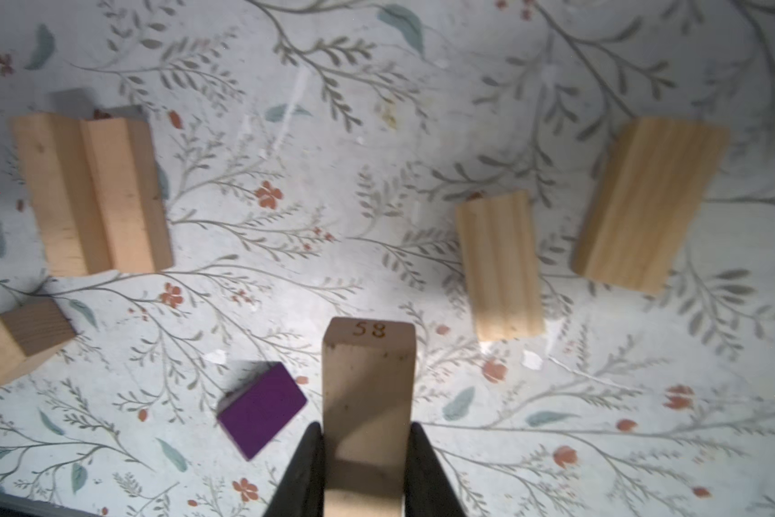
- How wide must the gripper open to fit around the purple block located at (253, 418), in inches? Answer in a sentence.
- The purple block located at (253, 418) has a width of 1.1 in.
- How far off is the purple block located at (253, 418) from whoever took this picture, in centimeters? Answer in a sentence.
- The purple block located at (253, 418) appears at a camera distance of 16.7 cm.
